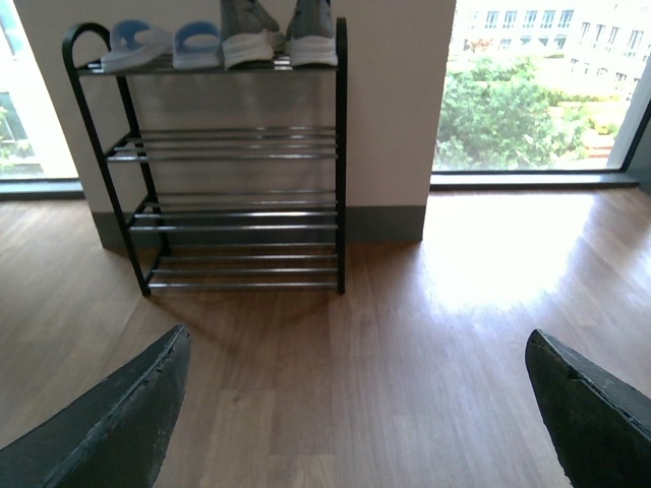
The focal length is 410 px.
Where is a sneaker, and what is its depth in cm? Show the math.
Location: (310, 31)
Edge pixels: (287, 33), (334, 33)
Size in the image = 334 - 287 = 47 px
Actual size: about 7.9 cm
Distance from the camera = focal length * actual size / size in the image = 410 * 7.9 / 47 = 68.9 cm
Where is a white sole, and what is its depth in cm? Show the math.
Location: (242, 48)
Edge pixels: (224, 53), (269, 43)
Size in the image = sqrt((269 - 224)^2 + (53 - 43)^2) = 46 px
Actual size: about 7.5 cm
Distance from the camera = focal length * actual size / size in the image = 410 * 7.5 / 46 = 66.8 cm
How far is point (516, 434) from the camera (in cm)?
66.0
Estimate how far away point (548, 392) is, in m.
0.09
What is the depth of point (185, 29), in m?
0.68
